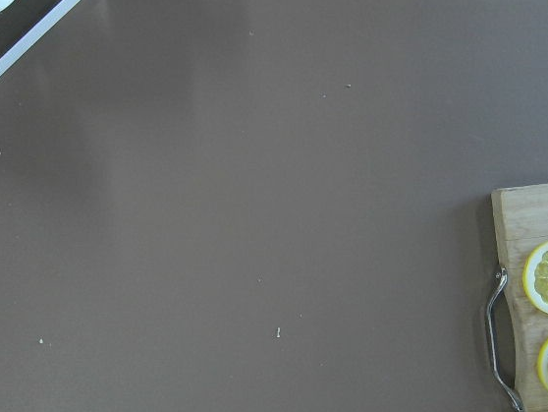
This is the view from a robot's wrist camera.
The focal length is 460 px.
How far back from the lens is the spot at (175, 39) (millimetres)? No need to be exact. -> 374 mm.
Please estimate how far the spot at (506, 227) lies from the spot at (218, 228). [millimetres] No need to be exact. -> 227 mm.
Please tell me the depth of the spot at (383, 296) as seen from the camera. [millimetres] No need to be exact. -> 371 mm.
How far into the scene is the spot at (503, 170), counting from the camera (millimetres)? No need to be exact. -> 373 mm.
